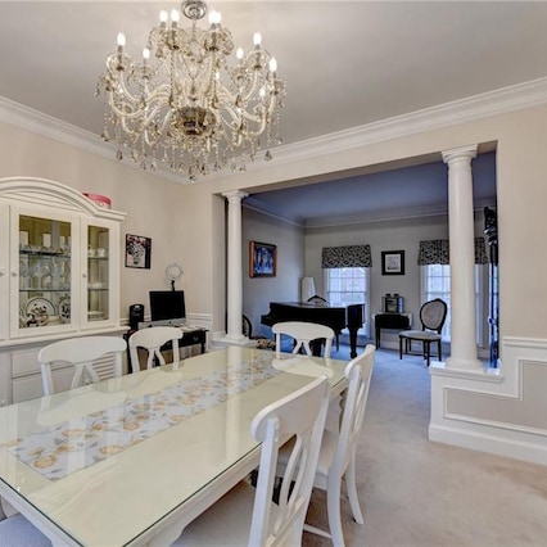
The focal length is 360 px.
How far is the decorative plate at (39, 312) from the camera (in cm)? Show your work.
Opposite edges: (25, 317), (57, 317)
Actual span: about 24.1 cm
Span in the image = 57 - 25 = 32 px
Depth = focal length * actual span / span in the image = 360 * 24.1 / 32 = 271.1 cm
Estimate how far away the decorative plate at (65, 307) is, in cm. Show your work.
Opposite edges: (64, 295), (64, 323)
Actual span: about 21.6 cm
Span in the image = 323 - 295 = 28 px
Depth = focal length * actual span / span in the image = 360 * 21.6 / 28 = 277.7 cm
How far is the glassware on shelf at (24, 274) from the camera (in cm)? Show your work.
Opposite edges: (24, 254), (24, 289)
Actual span: about 25.1 cm
Span in the image = 289 - 254 = 35 px
Depth = focal length * actual span / span in the image = 360 * 25.1 / 35 = 258.2 cm
